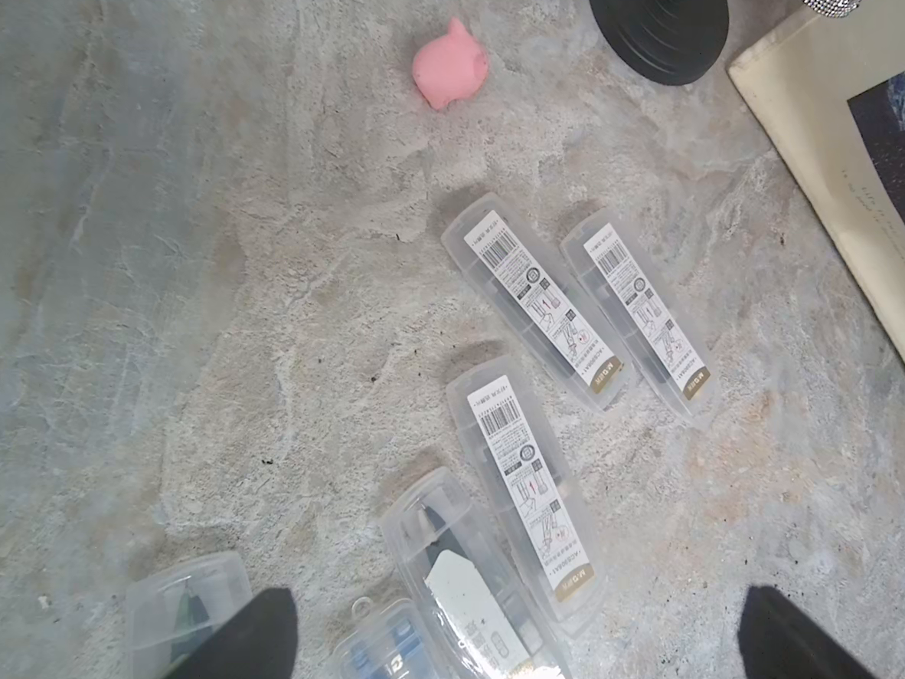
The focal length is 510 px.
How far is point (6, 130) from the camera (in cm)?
21.5
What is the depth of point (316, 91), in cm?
26.7
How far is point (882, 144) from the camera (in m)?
0.331
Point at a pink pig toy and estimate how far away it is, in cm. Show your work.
Position in the image: (449, 67)
Edges: (423, 95), (477, 42)
Apparent size = √((477 - 423)² + (95 - 42)²) = 76 px
Physical size ≈ 3.9 cm
Depth = focal length × physical size / apparent size = 510 × 3.9 / 76 = 26.2 cm
